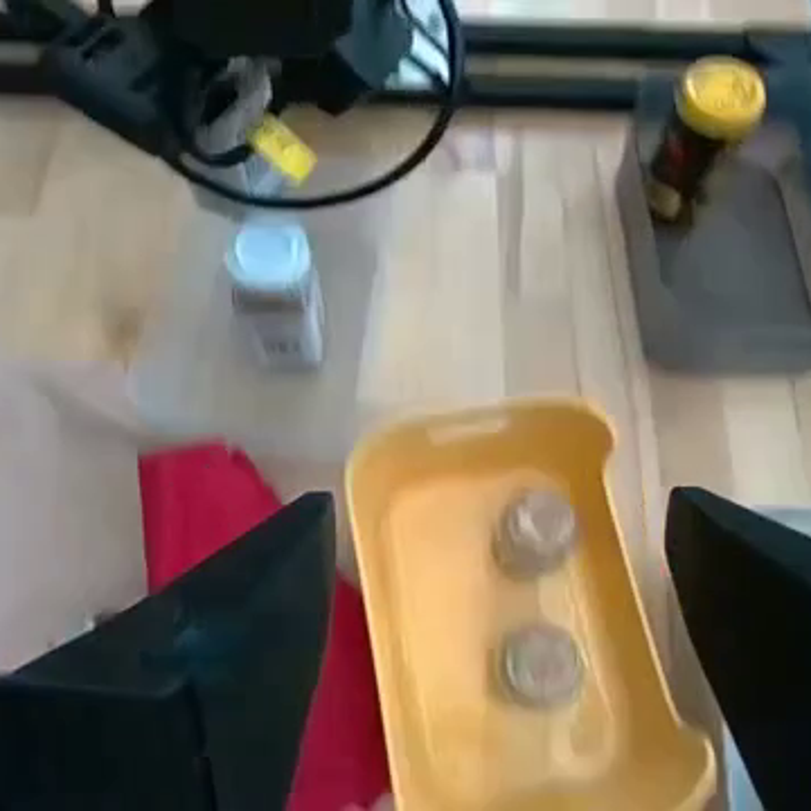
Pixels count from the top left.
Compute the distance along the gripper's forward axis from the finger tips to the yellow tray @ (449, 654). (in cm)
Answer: About 23.7cm
